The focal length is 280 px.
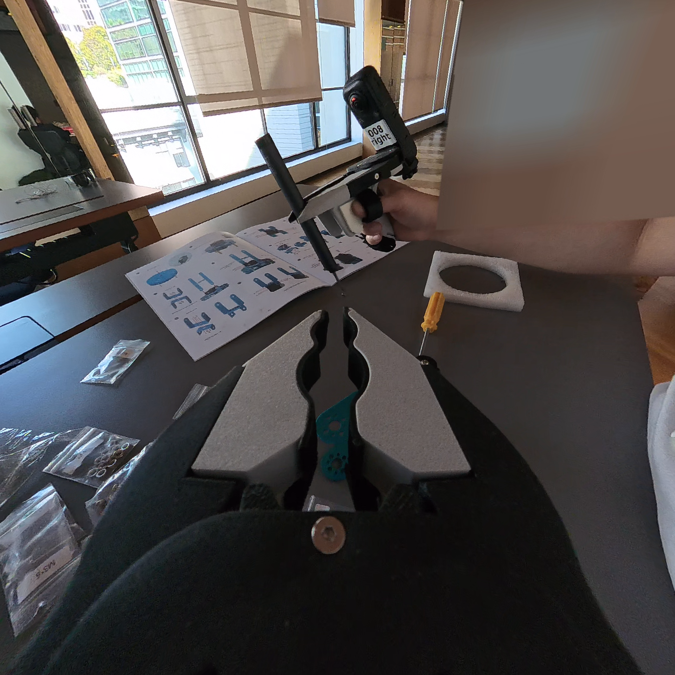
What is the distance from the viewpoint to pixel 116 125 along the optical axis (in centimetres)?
273.7

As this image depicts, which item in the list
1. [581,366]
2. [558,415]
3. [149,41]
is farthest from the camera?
[149,41]

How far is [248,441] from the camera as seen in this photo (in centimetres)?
7.1

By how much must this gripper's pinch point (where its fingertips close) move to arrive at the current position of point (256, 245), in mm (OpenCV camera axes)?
(-148, -153, 363)

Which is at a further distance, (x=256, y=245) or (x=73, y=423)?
(x=256, y=245)

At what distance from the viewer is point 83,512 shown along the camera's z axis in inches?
7.98

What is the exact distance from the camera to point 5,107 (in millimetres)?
1845

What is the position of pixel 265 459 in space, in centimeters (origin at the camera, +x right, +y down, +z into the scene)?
(-1.7, 2.9, 6.7)

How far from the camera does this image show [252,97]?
3640 mm

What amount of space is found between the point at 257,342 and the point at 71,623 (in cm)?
29.5

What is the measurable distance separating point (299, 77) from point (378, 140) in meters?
5.178

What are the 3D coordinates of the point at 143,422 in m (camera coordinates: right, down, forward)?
(-0.175, 0.077, 0.257)

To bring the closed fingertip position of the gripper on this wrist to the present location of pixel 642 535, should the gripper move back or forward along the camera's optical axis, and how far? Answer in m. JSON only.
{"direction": "forward", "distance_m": 0.025}

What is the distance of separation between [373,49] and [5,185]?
219.28 inches

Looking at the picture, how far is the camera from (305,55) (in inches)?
159.85

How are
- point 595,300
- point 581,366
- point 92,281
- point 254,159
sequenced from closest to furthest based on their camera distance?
point 581,366 < point 595,300 < point 92,281 < point 254,159

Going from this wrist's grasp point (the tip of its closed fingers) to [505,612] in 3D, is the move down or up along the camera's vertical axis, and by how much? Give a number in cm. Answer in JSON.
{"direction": "down", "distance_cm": 5.5}

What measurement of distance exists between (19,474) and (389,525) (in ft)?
1.057

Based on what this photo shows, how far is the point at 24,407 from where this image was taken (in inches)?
10.83

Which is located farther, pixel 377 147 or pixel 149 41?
pixel 149 41

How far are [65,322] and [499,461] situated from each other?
51.1 cm

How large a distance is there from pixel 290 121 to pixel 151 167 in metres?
2.450

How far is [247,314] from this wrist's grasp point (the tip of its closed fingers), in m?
0.241

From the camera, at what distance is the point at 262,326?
35.2cm

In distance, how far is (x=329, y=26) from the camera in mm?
4498

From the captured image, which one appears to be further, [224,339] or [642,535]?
[224,339]

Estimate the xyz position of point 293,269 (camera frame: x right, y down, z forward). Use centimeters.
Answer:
(-6.9, -10.5, 43.8)
